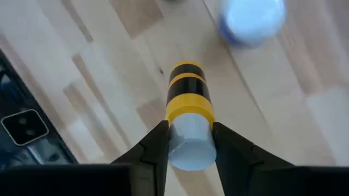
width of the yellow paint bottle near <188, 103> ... 2.8 centimeters
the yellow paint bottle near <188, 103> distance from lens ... 10.1 centimeters
